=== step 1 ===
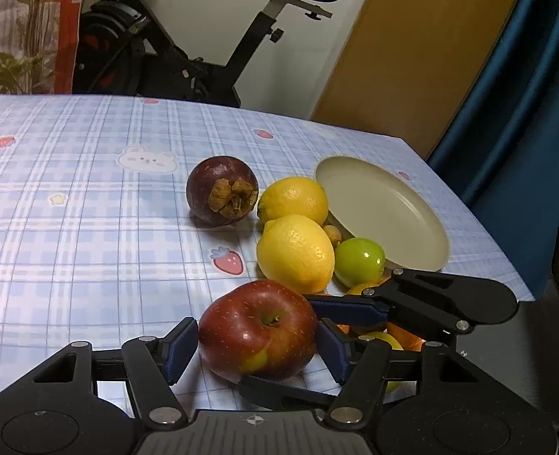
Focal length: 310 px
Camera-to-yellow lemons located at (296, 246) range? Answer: 8.4 in
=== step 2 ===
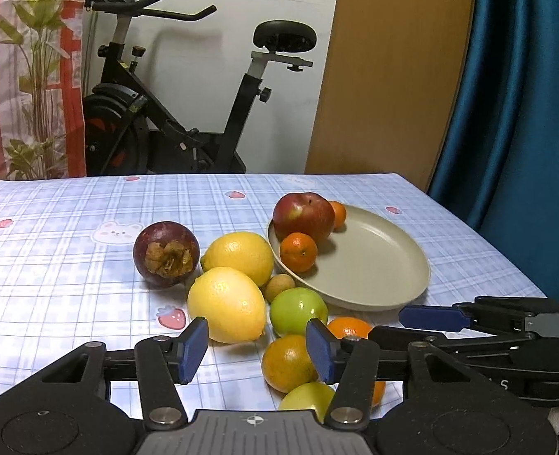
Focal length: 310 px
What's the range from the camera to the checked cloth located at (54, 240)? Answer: 11.6 in
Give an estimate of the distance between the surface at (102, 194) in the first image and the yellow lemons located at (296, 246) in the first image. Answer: 7.0 in
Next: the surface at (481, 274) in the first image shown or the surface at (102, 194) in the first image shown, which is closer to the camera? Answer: the surface at (102, 194) in the first image shown
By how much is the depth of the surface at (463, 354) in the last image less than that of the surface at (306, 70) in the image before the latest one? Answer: 41.7 in
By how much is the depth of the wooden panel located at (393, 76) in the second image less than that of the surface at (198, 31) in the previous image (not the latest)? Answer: 18.8 in
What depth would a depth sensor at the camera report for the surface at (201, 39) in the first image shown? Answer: 43.0 in
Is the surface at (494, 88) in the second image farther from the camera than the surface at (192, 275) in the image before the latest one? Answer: yes
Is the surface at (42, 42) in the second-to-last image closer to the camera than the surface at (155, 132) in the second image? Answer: yes
